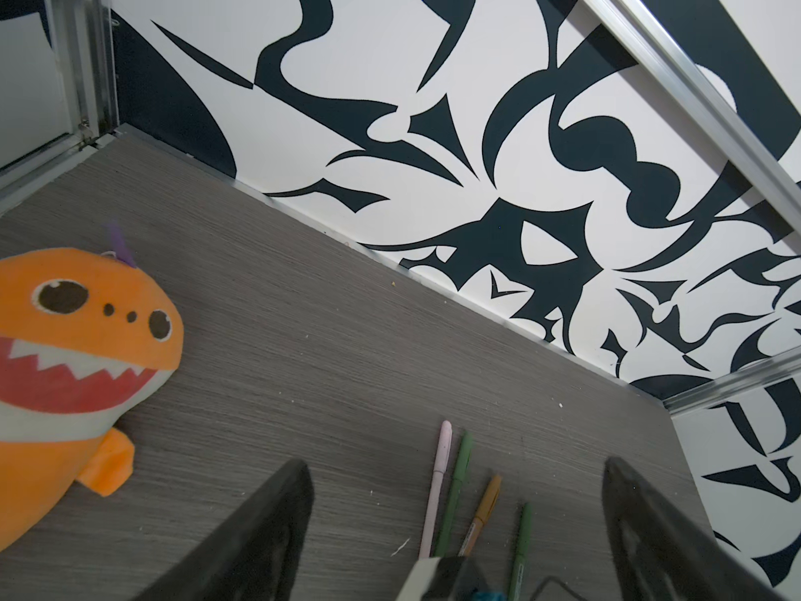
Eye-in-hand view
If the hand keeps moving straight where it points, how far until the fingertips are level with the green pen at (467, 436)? 25.1 cm
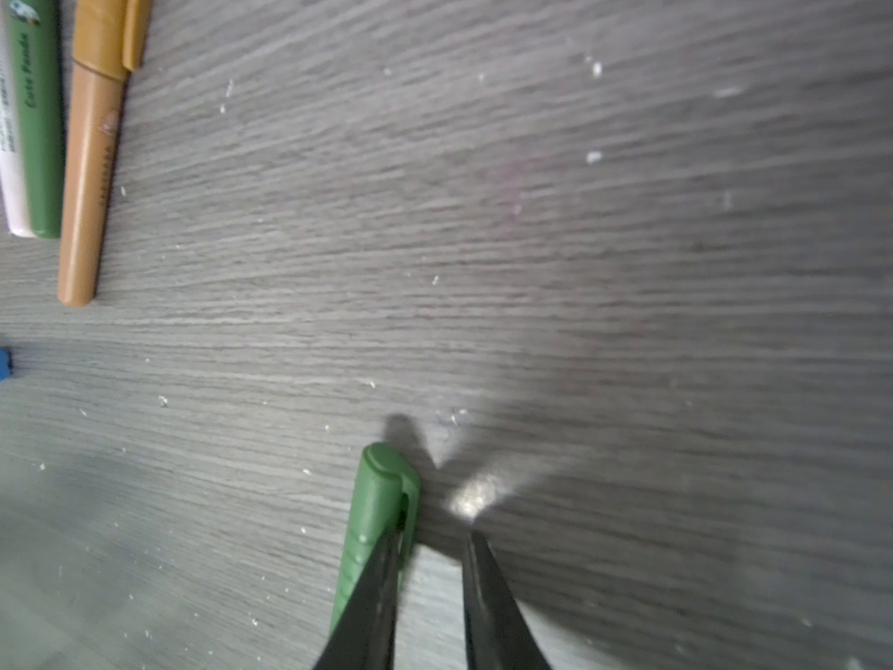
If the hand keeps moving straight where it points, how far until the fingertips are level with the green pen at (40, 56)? 9.8 cm
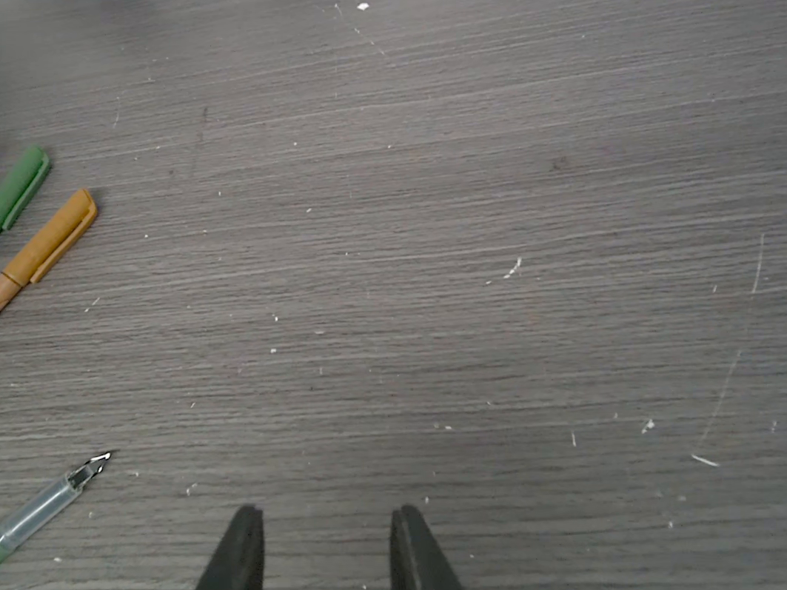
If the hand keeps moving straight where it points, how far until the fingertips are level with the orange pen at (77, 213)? 19.2 cm
